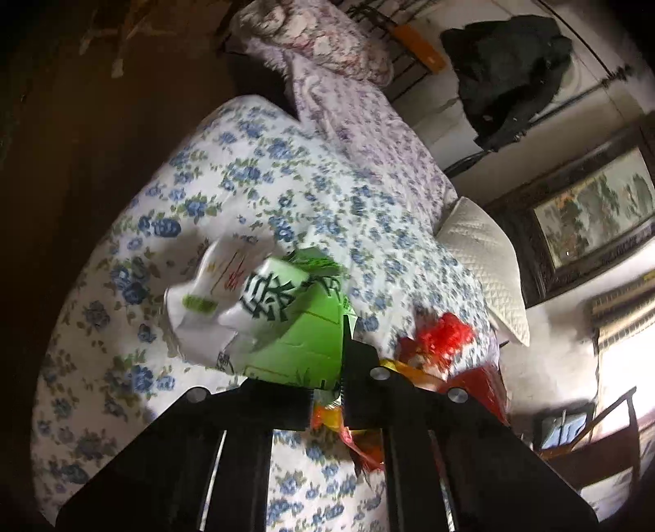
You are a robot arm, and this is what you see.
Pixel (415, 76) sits 125.2 cm from the camera.
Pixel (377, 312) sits 20.8 cm from the camera.
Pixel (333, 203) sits 22.3 cm from the camera.
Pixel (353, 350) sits 9.4 cm from the camera.
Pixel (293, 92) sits 65.0 cm from the camera.
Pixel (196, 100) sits 80.7 cm from the camera.
